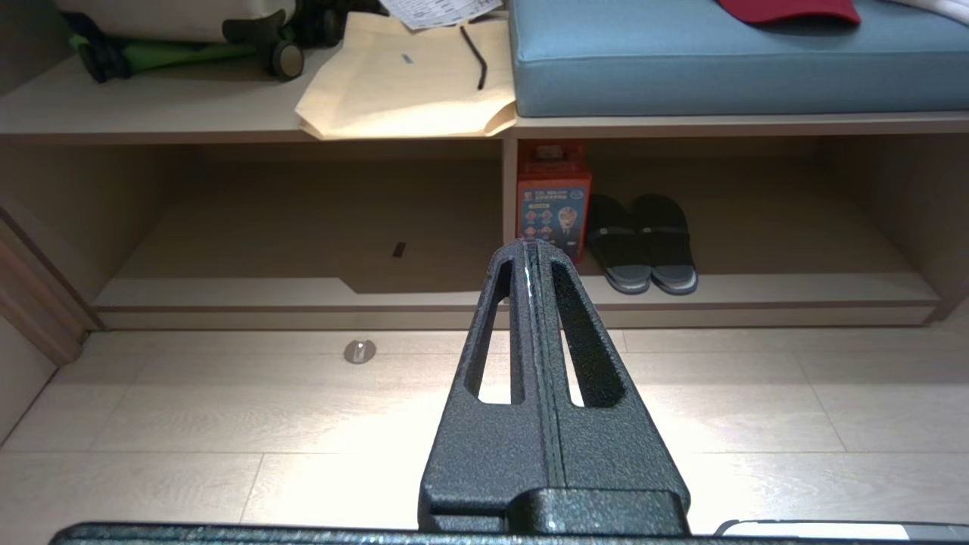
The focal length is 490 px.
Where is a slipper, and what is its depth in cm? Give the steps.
Pixel: (610, 235)
Opposite edges: (592, 253), (636, 236)
Size in pixels = √((636 - 592)² + (253 - 236)²) = 47 px
True size ≈ 9.5 cm
Distance = focal length × true size / size in pixels = 490 × 9.5 / 47 = 99.0 cm
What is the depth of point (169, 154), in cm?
114.1
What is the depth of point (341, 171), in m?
1.226
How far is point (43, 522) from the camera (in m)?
0.714
